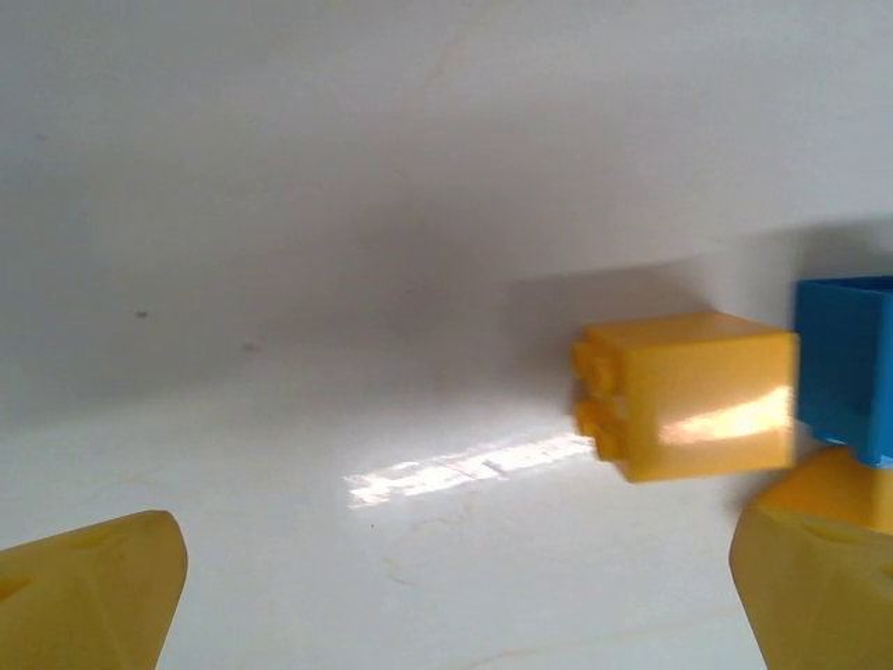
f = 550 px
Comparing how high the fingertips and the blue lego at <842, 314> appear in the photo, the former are lower.
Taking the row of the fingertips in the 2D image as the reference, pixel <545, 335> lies above it.
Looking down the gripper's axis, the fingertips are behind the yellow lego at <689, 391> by 3.4 cm.
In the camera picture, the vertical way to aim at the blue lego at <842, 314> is up.
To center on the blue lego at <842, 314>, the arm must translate right.
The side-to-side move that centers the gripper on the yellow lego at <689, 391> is 5.1 cm right.
